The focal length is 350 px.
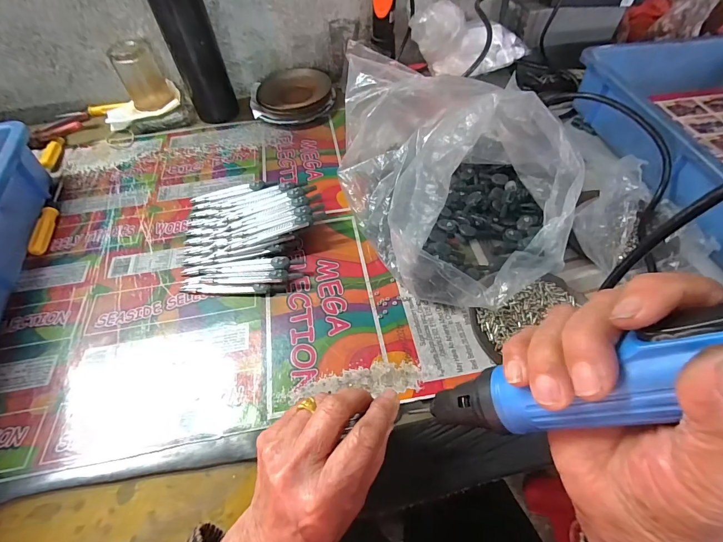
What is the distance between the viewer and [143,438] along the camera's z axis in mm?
284

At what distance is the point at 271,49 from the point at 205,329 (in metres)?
0.466

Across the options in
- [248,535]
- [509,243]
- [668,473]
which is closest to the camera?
[668,473]

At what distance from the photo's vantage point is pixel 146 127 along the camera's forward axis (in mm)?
533

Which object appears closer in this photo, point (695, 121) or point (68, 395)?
point (68, 395)

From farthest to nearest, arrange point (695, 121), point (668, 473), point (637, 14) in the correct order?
point (637, 14) → point (695, 121) → point (668, 473)

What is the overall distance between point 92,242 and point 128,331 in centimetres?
14.5

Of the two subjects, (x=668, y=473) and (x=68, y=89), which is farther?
(x=68, y=89)

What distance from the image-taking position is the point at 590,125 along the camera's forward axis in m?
0.500

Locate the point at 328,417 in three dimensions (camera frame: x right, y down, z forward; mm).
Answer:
(-19, 87, 208)

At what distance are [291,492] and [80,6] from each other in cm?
64.5

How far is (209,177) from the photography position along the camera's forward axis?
0.480 m

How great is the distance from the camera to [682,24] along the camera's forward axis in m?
0.514

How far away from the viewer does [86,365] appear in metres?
0.322

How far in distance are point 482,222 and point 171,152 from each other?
0.444 metres

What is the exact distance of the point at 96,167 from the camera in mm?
496

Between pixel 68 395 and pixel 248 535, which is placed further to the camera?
pixel 68 395

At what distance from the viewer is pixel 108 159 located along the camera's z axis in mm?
505

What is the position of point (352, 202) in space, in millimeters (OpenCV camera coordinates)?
(-11, -82, 419)

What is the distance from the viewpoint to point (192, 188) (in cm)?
46.5

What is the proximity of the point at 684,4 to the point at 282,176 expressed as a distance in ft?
2.060

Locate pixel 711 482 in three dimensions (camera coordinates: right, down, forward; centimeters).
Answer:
(11.5, 7.0, 11.5)

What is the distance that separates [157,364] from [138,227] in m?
0.194
